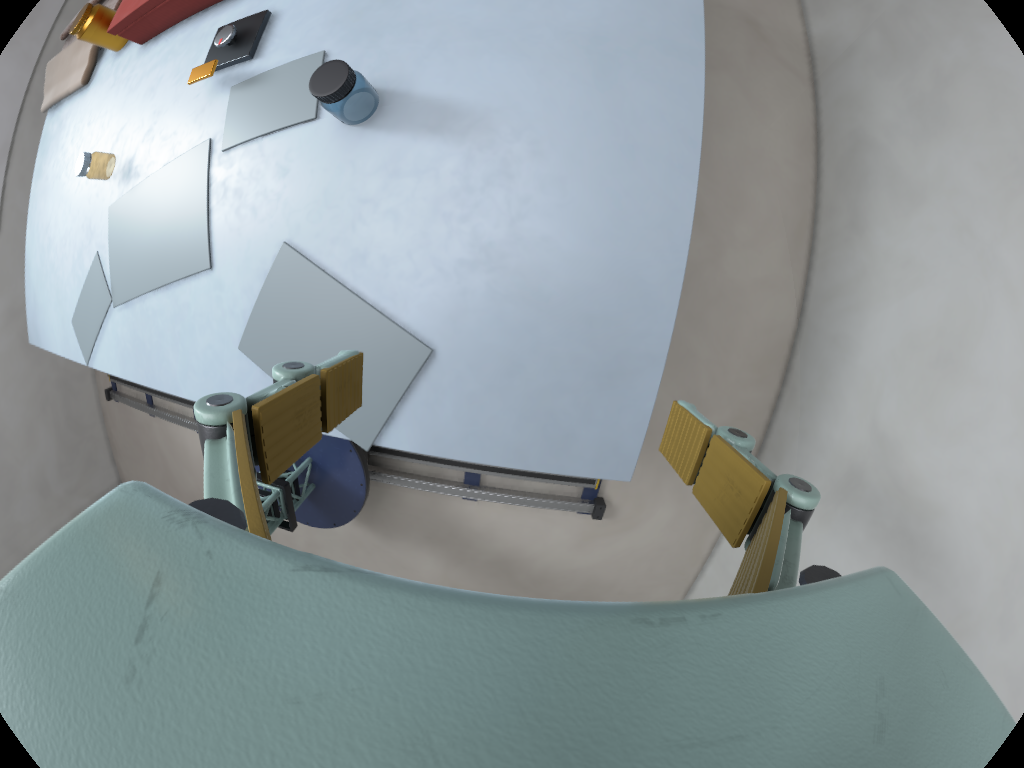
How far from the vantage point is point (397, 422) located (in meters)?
0.474

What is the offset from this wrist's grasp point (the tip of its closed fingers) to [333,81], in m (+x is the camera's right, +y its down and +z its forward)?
(-0.193, -0.333, 0.064)

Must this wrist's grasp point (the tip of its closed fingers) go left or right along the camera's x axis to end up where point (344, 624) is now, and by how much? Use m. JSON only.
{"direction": "left", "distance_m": 0.016}

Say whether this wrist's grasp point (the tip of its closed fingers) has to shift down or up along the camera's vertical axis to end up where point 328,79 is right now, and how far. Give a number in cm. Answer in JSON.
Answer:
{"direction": "up", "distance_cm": 33.8}

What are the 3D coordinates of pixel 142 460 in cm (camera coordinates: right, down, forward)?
(-226.0, 46.8, 139.1)

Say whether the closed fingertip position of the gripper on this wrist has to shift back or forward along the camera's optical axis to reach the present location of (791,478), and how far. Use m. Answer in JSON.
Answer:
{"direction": "back", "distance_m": 0.090}

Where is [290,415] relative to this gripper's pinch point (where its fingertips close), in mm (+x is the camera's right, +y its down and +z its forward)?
(-90, 2, -74)

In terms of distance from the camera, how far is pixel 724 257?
106.3 cm

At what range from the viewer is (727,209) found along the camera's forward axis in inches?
39.81

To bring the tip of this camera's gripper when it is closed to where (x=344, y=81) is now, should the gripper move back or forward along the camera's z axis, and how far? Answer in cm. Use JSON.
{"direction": "forward", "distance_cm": 6.5}

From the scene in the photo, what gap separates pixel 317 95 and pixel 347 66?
1.77 inches

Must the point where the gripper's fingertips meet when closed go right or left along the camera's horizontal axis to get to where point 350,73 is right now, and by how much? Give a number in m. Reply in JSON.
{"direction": "left", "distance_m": 0.176}

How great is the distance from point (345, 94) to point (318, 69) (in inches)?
1.97

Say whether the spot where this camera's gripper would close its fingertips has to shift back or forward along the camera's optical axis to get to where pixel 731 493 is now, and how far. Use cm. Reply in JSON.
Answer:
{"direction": "back", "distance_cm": 7.2}

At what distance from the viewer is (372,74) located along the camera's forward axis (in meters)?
0.333

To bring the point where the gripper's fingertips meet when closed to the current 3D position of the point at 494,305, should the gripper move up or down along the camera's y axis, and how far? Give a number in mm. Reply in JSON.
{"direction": "up", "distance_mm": 103}

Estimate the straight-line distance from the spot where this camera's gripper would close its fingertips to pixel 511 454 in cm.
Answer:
29.7

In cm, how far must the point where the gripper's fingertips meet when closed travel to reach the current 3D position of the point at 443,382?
27.2

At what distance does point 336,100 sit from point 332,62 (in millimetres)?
49

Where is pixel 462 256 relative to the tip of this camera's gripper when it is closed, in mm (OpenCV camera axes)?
(-61, -160, 210)
